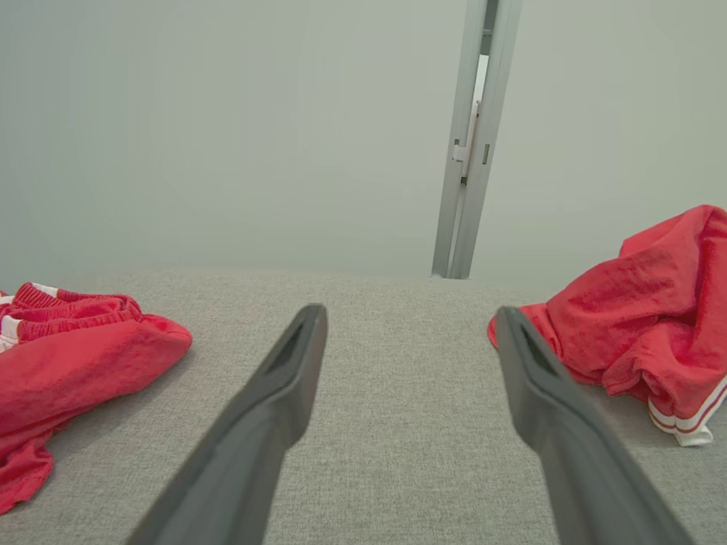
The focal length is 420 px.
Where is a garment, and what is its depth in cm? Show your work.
Pixel: (658, 311)
Edges: (619, 253), (718, 407)
Size in pixels = sqrt((718 - 619)^2 + (407 - 253)^2) = 183 px
Actual size ≈ 12.9 cm
Depth = focal length * actual size / size in pixels = 420 * 12.9 / 183 = 29.6 cm
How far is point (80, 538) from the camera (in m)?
0.20
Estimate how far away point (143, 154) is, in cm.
71.4
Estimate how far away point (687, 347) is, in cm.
28.6
